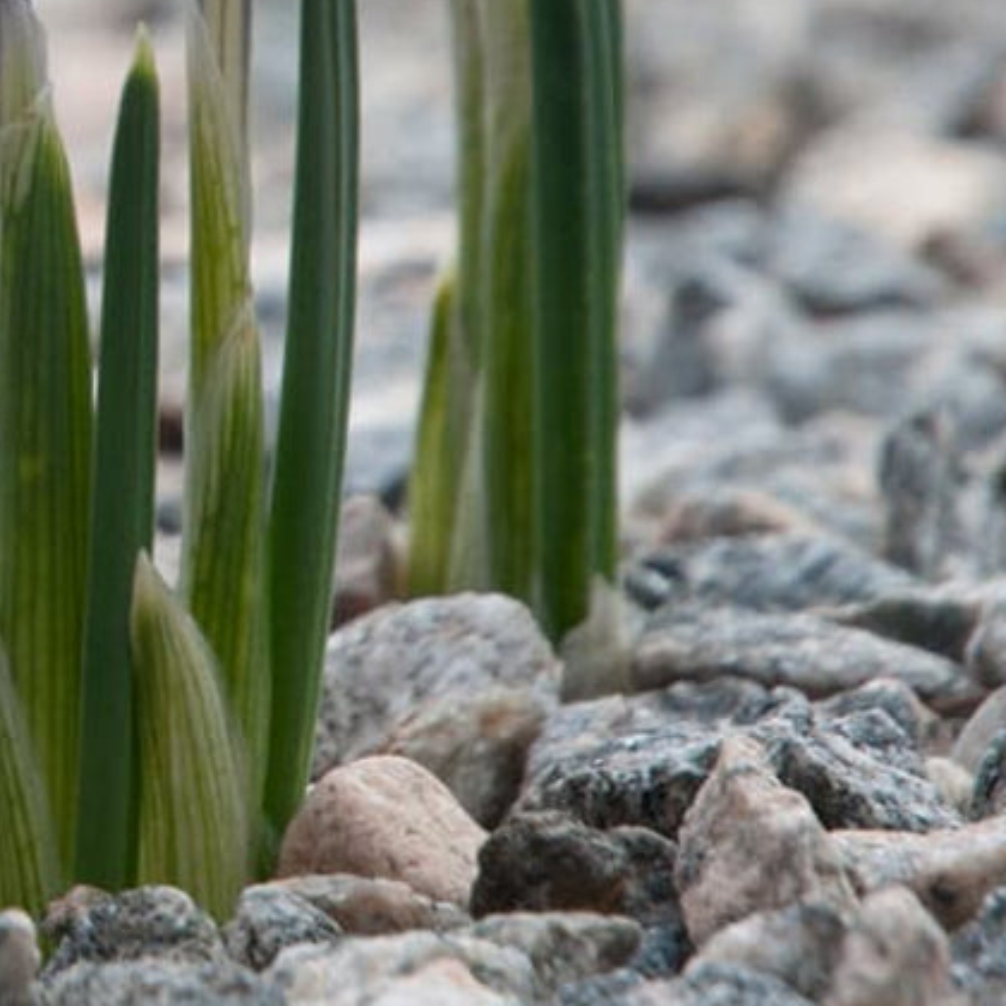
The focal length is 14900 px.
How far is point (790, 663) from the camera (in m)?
0.996
